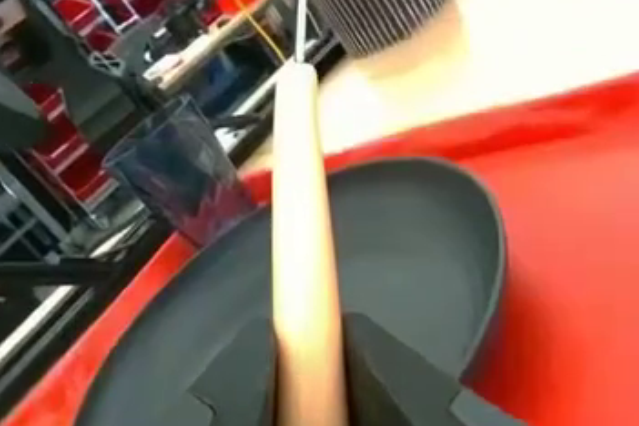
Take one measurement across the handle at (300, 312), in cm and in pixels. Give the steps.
Actual size ~ 1.1 cm
Edges: (274, 313), (339, 312)
Size in the image = sqrt((339 - 274)**2 + (313 - 312)**2) = 65 px
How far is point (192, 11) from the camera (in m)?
2.778
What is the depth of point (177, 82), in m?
2.473
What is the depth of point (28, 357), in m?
0.516
